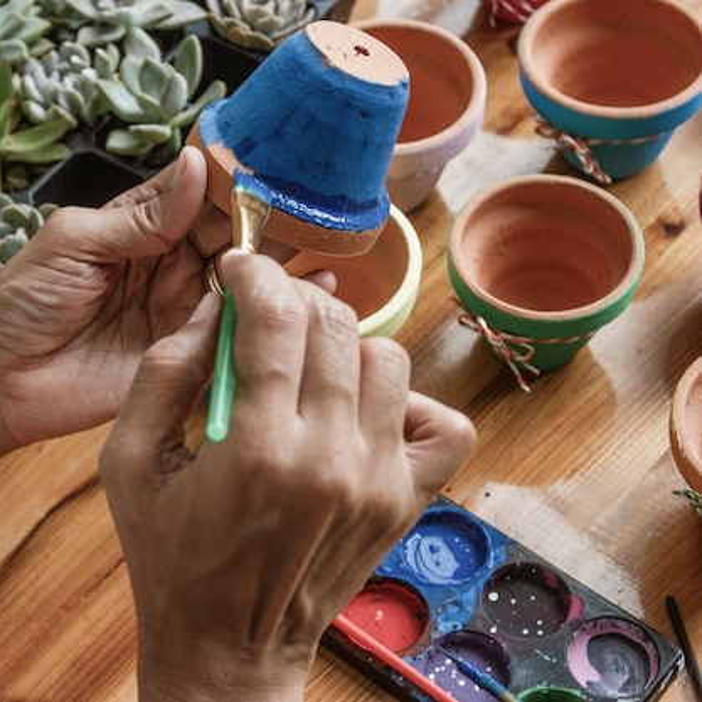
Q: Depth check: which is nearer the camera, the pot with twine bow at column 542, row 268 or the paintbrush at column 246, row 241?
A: the paintbrush
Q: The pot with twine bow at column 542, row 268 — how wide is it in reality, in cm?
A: 8.0 cm
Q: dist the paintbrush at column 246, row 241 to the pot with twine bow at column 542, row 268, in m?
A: 0.211 m
